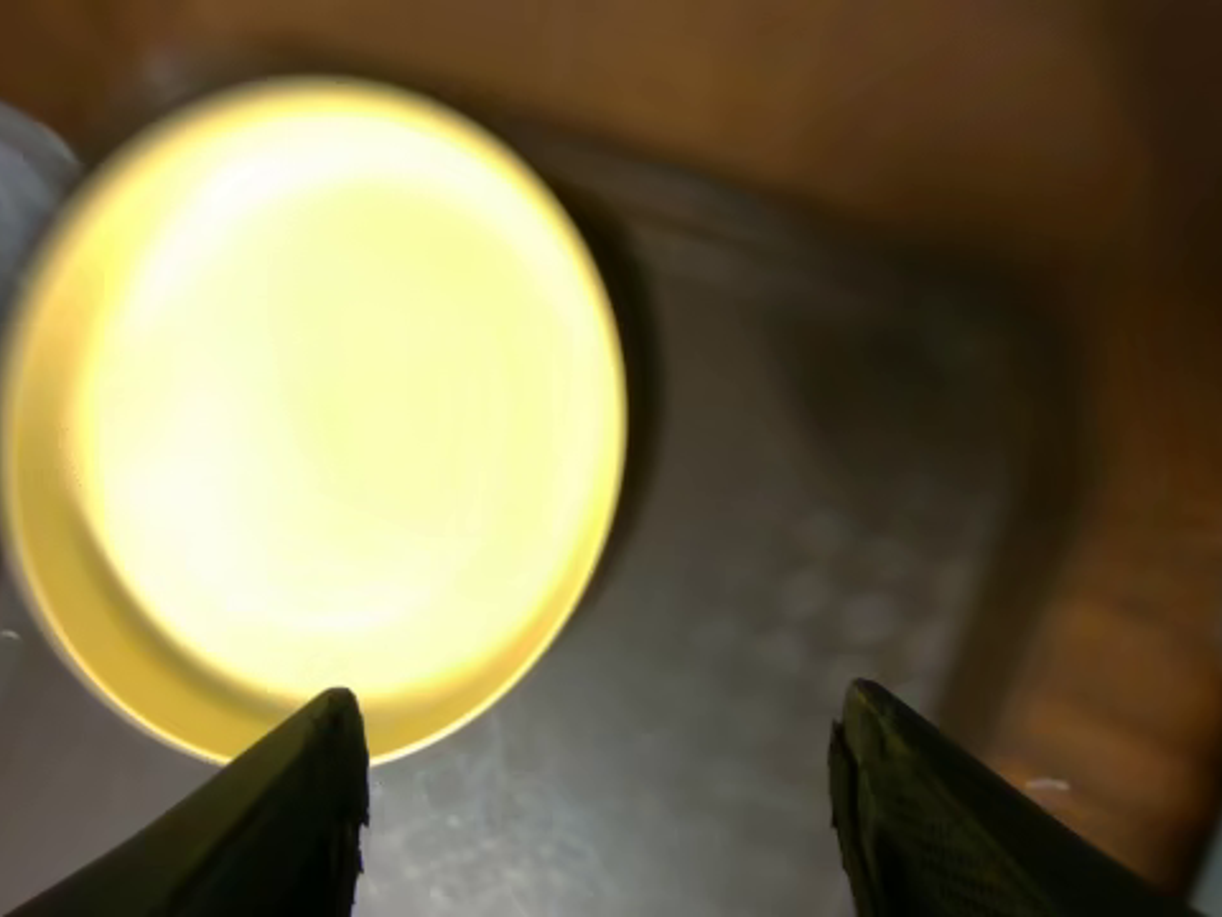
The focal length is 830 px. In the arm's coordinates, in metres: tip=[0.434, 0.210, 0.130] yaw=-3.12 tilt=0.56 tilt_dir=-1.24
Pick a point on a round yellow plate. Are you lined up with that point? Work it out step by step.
Round yellow plate: pixel (314, 398)
Going straight down, the gripper lands at: (678, 633)
Gap right in the image ≈ -0.107 m
Gap up in the image ≈ 0.066 m
Image right, in the arm's axes = (cos(yaw), sin(yaw)) = (cos(-3.12), sin(-3.12)) = (-1.000, -0.022)
Image up, in the arm's axes = (-sin(yaw), cos(yaw)) = (0.022, -1.000)
Move = gap right × image right + gap up × image up = -0.107 × (-1.000, -0.022) + 0.066 × (0.022, -1.000) = (0.108, -0.064) m
Goal = tip + move = (0.434, 0.210) + (0.108, -0.064) = (0.542, 0.146) m
Length of the move = √(0.108² + (-0.064)²) = 0.126 m
Lined up (within 0.02 m)? 0.126 ≥ 0.02, so no
